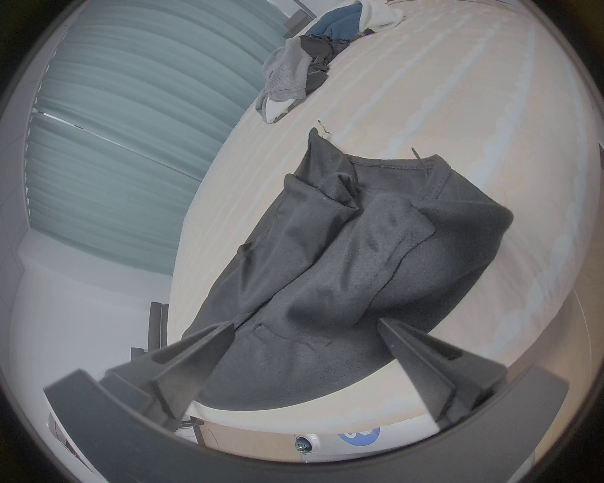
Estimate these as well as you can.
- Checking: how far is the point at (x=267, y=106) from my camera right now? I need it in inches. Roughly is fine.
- 13 in
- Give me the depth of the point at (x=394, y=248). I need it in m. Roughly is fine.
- 0.09 m
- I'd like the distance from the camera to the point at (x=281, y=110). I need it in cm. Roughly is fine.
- 31 cm
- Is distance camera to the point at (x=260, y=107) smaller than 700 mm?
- yes
